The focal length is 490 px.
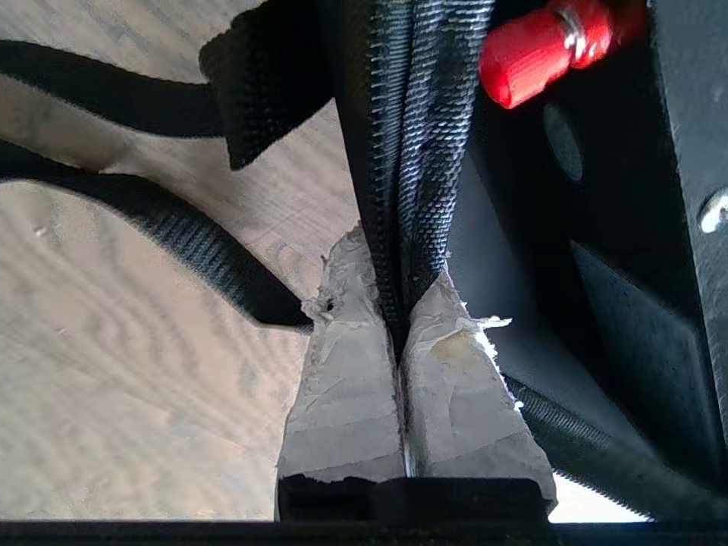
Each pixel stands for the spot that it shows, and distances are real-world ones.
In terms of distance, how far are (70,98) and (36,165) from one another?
0.04m

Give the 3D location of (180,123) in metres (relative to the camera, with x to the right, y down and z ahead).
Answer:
(-0.077, -0.063, 0.203)

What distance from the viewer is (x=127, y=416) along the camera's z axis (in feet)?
0.94

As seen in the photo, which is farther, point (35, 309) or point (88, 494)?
point (88, 494)

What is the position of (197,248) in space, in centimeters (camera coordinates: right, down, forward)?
(-7.9, -1.2, 22.9)

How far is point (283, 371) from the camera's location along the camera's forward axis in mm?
291

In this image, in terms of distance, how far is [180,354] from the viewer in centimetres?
27.2

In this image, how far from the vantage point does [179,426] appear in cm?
29.9

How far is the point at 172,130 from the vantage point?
0.667 ft

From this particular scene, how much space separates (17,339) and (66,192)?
3.55 inches

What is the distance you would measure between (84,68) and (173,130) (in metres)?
0.04

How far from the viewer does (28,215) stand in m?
0.22

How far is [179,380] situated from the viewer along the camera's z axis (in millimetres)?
281

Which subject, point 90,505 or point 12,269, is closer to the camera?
point 12,269

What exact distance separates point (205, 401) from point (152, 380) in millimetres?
34

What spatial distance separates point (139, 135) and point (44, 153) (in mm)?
42

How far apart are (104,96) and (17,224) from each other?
0.08 m

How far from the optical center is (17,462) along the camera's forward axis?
291 millimetres

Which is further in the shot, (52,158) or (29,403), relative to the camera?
(29,403)

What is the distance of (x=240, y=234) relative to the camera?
242 millimetres

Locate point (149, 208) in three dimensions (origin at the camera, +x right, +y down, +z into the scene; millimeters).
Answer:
(-96, -29, 215)
